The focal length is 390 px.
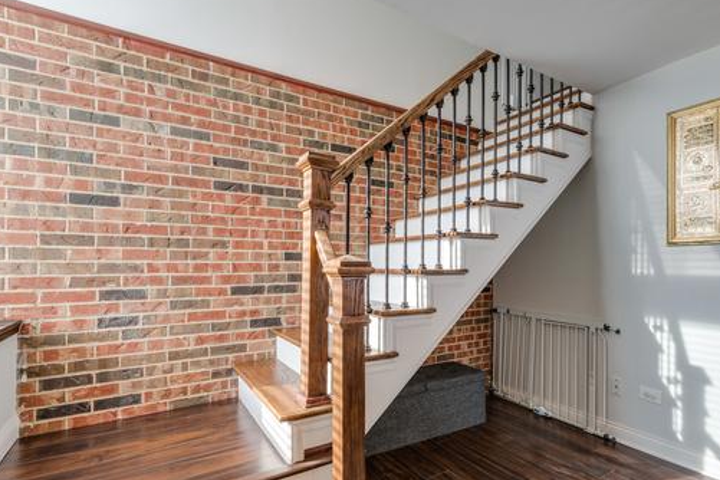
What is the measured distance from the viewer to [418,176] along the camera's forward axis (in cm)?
337

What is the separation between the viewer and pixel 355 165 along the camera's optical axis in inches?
78.5

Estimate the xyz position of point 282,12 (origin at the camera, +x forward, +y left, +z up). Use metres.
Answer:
(2.82, 0.51, 1.55)

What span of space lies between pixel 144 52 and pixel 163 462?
218 centimetres

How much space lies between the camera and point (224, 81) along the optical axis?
2598 mm

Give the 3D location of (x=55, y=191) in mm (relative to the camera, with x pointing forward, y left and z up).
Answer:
(2183, 1550, 238)

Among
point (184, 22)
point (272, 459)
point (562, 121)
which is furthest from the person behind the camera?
point (562, 121)

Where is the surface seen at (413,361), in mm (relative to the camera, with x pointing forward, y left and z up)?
(1979, -284, -637)

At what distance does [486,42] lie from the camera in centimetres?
239

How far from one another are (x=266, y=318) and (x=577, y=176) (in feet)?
8.64

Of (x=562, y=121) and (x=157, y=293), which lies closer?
(x=157, y=293)

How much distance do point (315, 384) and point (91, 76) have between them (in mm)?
2021

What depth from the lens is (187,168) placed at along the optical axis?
2.47m

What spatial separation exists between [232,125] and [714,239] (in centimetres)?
307

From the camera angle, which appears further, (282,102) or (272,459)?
(282,102)

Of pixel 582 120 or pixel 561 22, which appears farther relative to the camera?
pixel 582 120

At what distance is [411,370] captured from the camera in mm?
1981

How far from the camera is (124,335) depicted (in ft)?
7.47

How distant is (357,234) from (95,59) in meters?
1.83

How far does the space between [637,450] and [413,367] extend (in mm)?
1890

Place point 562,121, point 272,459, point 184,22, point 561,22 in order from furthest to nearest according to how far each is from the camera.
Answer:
point 562,121 → point 184,22 → point 561,22 → point 272,459

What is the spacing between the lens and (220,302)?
2505mm

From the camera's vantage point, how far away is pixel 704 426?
7.05 ft
